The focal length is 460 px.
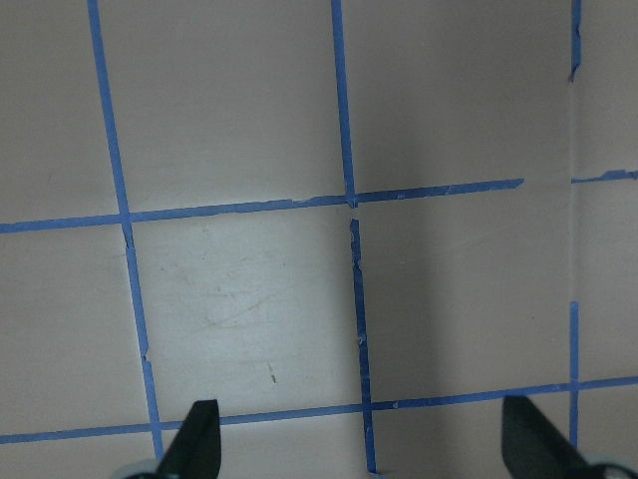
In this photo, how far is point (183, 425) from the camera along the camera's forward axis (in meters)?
0.128

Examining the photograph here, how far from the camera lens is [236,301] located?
1.669ft

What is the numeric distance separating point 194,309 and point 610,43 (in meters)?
0.523

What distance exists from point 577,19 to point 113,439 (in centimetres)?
68.0

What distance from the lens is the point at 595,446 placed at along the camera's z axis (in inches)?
21.59

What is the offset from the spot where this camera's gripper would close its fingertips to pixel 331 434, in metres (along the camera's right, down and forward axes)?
(-0.001, 0.166, 0.376)

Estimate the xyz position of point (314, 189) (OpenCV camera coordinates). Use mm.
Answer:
(-8, -56, 492)

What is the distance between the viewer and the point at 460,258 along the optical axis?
0.509m

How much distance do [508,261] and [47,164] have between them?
1.653ft

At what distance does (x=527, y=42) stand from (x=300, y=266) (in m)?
0.333

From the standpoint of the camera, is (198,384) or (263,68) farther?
(198,384)

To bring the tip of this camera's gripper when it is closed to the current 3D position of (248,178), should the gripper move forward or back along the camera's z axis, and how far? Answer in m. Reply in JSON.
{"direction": "forward", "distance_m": 0.328}

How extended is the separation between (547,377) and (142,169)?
1.667 ft

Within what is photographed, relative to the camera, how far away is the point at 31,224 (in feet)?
1.605

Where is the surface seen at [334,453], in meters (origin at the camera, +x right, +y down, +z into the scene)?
(0.015, 0.247, 0.540)

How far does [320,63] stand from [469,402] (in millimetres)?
411

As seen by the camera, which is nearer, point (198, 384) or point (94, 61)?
point (94, 61)

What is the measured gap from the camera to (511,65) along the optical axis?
1.571 ft

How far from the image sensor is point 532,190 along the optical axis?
499 mm

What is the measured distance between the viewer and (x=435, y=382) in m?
0.530

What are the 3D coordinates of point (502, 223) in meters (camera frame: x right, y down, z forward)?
(0.197, -0.020, 0.504)

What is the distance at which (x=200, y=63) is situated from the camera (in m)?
0.470

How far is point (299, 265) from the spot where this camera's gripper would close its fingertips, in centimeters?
34.8

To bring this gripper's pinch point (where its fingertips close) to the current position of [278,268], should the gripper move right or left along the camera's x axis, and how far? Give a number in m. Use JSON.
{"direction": "left", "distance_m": 0.060}

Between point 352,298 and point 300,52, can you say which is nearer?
point 300,52
